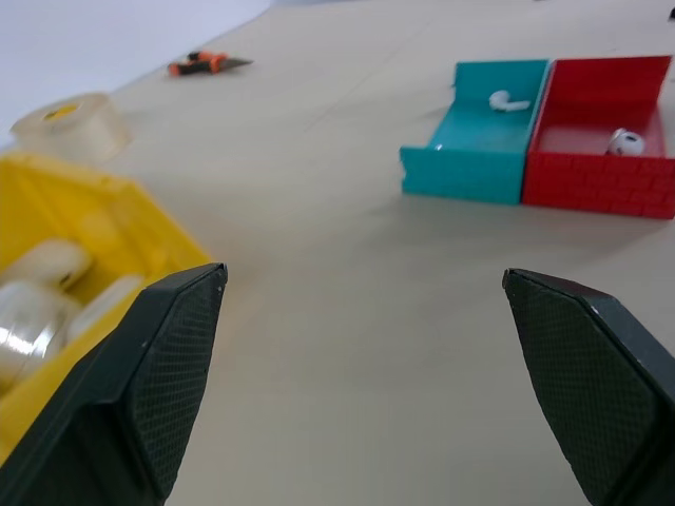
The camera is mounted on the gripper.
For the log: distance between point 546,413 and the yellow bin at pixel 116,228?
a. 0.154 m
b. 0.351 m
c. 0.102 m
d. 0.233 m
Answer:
d. 0.233 m
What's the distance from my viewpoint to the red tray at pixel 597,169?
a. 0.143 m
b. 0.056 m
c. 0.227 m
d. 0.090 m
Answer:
c. 0.227 m
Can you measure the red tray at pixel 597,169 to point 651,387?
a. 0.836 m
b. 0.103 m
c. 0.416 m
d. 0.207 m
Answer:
d. 0.207 m
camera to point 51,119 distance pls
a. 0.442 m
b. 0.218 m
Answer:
a. 0.442 m
